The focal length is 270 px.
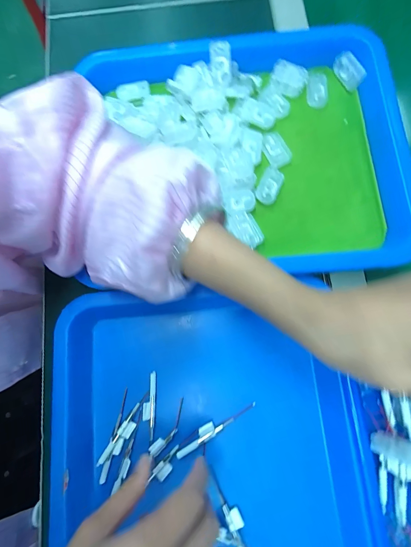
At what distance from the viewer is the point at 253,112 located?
0.289 m

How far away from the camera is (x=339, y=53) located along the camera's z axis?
290 mm

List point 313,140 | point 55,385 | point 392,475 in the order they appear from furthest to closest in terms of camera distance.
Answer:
1. point 313,140
2. point 55,385
3. point 392,475

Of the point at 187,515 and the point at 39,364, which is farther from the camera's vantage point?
the point at 39,364

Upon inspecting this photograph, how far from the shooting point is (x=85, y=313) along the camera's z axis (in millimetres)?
252

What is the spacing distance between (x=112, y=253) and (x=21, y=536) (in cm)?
26.4

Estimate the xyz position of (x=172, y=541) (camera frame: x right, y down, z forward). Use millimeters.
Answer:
(-19, 153, 151)

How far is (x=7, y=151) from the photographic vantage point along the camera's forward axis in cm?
14.9

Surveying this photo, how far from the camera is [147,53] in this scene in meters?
0.290

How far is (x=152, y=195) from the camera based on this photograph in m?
0.148

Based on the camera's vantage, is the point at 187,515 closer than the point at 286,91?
Yes

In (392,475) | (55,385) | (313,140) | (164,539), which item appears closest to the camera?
(164,539)

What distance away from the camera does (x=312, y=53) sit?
29.3 cm

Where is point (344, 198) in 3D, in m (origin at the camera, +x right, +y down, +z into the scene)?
(0.147, -0.080, 0.282)

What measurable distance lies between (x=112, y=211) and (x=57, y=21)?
388 mm

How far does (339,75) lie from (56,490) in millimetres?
512

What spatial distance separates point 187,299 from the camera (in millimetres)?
254

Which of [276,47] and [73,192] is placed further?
[276,47]

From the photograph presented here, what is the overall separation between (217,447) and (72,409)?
0.146 m

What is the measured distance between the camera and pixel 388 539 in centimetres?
22.1

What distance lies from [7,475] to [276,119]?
46.3 cm

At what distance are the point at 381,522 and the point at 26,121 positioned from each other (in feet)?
1.293

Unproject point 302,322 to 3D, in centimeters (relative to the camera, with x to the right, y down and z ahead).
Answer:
(5.6, 2.8, 15.3)
